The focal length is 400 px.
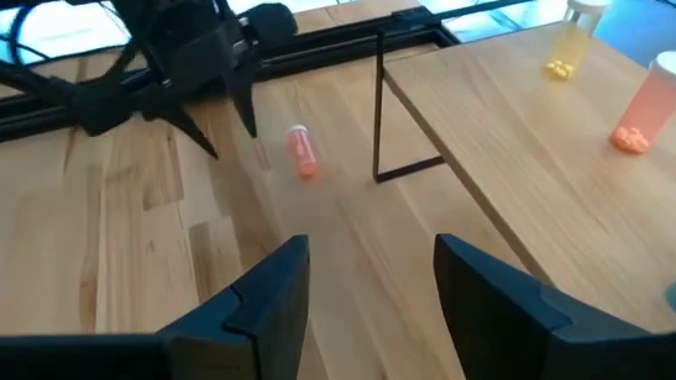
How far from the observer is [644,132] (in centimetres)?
25.1

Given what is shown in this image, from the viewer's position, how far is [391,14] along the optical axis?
0.65 meters

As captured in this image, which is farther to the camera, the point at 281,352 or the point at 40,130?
the point at 40,130

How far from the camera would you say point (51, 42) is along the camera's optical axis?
25.58 inches

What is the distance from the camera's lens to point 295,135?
46.6cm

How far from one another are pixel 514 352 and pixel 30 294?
43.8 centimetres

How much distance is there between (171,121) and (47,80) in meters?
0.27

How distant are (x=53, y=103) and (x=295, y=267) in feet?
1.80

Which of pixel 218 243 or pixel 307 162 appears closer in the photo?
pixel 218 243

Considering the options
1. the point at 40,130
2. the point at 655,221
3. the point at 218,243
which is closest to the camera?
the point at 655,221

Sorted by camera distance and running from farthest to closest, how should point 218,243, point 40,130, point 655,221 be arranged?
point 40,130
point 218,243
point 655,221

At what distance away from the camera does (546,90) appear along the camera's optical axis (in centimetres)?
30.5

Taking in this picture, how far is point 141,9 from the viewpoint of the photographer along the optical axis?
0.28 meters

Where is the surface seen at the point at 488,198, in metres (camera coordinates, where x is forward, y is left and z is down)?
(0.240, -0.091, 0.005)

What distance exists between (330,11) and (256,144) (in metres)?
0.34

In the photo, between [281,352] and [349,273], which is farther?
[349,273]

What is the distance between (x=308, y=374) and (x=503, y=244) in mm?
217

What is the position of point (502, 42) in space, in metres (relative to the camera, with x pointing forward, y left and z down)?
(0.352, -0.147, -0.132)

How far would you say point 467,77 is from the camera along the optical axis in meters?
0.32

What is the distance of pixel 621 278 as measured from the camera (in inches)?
8.04

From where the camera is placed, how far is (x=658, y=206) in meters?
0.23

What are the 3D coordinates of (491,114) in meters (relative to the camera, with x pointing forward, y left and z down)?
(0.289, -0.112, -0.055)

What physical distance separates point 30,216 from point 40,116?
160mm
